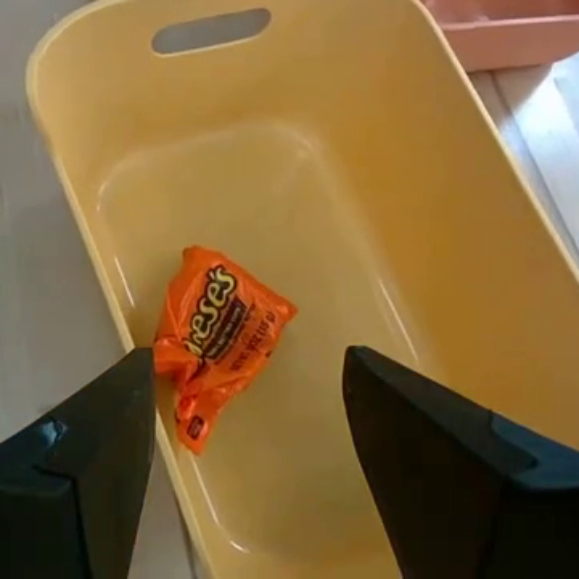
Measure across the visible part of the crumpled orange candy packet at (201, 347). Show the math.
Actual span ≈ 4.0 cm
Edges: (161, 319), (250, 383)
Span in the image = √((250 − 161)² + (383 − 319)²) = 110 px
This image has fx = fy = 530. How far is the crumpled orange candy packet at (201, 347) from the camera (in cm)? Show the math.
Depth = focal length × actual span ÷ span in the image = 530 × 4.0 ÷ 110 = 19.3 cm
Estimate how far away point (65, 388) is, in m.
0.20
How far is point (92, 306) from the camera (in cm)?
21.3
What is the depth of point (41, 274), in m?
0.21
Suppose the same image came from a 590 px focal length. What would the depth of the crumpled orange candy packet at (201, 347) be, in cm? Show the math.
Depth = focal length × actual span ÷ span in the image = 590 × 4.0 ÷ 110 = 21.5 cm
